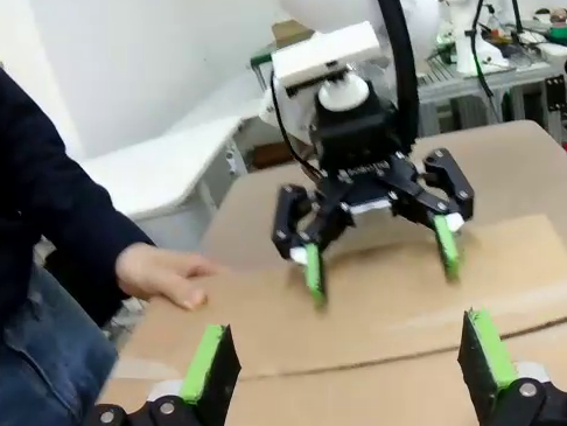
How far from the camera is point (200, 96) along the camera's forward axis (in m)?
2.454

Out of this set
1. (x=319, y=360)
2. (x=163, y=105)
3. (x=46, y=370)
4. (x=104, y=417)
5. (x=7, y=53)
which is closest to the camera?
(x=104, y=417)

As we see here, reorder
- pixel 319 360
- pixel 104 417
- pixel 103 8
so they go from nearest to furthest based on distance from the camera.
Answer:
pixel 104 417, pixel 319 360, pixel 103 8

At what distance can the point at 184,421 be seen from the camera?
9.5cm

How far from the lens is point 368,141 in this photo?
1.017 feet

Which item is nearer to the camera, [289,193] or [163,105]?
[289,193]

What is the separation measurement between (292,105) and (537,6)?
2871 millimetres

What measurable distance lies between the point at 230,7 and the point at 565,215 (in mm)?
2628

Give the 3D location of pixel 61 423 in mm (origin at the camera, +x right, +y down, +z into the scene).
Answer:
(-260, 243, 402)

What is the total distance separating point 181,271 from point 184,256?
0.72 inches

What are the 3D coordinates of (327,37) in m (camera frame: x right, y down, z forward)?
(0.031, -0.127, 0.289)

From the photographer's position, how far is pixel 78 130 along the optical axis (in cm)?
147.6

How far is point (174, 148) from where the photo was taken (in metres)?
1.193

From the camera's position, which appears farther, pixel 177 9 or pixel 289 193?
pixel 177 9

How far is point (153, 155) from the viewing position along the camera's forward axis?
1.217 m

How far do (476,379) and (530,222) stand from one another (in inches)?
9.37

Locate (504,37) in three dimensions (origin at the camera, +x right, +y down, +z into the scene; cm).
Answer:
(105.5, -84.2, 172.0)

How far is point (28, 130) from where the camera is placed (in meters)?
0.400

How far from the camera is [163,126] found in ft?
6.651

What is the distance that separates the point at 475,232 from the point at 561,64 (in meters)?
1.492

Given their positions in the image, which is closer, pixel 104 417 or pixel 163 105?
pixel 104 417

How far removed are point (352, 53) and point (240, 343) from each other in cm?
21.6

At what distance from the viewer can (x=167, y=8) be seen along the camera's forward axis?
7.077 feet
